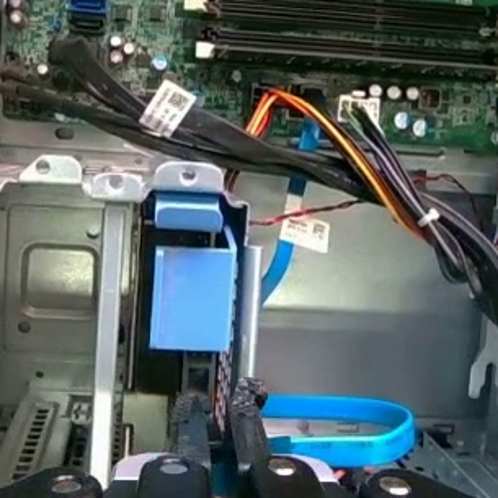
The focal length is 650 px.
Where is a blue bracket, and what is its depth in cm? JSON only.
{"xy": [193, 288], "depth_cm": 16.3}
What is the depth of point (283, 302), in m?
0.33
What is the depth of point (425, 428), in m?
0.33
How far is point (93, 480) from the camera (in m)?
0.11
